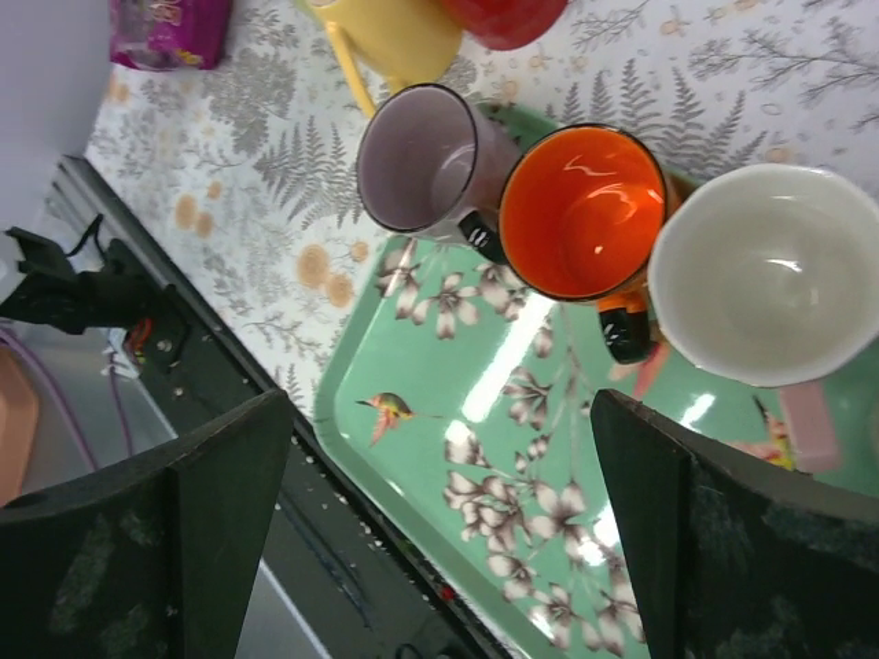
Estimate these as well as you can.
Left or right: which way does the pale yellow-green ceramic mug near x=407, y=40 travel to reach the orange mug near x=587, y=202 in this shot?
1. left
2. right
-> 2
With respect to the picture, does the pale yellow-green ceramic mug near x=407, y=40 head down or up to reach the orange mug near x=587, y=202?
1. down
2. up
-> 1
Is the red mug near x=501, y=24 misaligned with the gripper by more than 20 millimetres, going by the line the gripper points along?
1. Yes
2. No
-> 1
